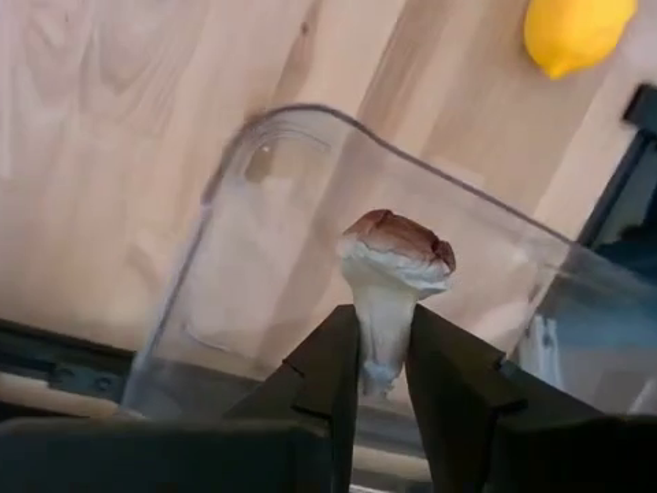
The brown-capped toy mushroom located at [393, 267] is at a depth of 3.9 in.
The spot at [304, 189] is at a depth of 10.4 in.
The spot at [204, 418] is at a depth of 10.9 in.
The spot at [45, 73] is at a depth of 8.7 in.
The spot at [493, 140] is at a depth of 10.9 in.
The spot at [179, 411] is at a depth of 10.8 in.
